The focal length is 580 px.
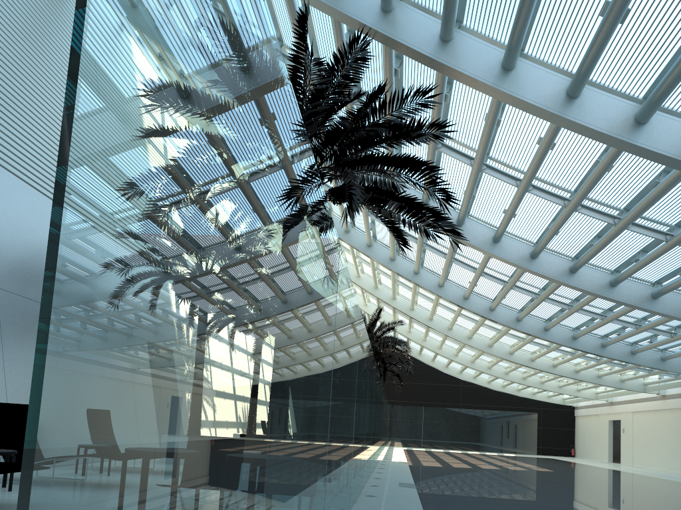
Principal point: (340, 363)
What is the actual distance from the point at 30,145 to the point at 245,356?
12791 mm

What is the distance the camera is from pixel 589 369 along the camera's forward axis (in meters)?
25.1

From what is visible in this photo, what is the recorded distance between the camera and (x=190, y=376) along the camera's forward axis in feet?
5.10

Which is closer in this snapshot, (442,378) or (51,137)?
(51,137)

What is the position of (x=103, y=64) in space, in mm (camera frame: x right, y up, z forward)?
(-428, 538, 1046)

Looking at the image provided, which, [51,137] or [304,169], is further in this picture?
[51,137]

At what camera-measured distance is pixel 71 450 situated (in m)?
1.00

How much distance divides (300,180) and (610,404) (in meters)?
31.7

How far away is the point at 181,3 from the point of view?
4.54 ft

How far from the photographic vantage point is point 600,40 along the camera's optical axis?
6.68 meters

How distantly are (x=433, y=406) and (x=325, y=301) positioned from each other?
34586 millimetres

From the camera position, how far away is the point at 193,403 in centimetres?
159

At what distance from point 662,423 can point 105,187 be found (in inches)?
1102

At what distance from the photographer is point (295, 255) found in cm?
297

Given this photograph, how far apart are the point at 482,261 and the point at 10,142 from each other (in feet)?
37.0

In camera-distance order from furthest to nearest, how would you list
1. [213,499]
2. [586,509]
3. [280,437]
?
[586,509] → [280,437] → [213,499]

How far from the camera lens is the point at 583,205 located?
10756 mm

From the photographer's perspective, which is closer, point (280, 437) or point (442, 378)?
point (280, 437)

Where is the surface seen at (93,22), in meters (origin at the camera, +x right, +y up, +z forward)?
(-0.43, 0.59, 1.01)

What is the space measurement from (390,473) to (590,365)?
40.4 feet

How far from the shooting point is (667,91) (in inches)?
274

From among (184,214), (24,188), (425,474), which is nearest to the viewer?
(184,214)

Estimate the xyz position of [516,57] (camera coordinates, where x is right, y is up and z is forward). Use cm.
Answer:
(233, 405, 768)
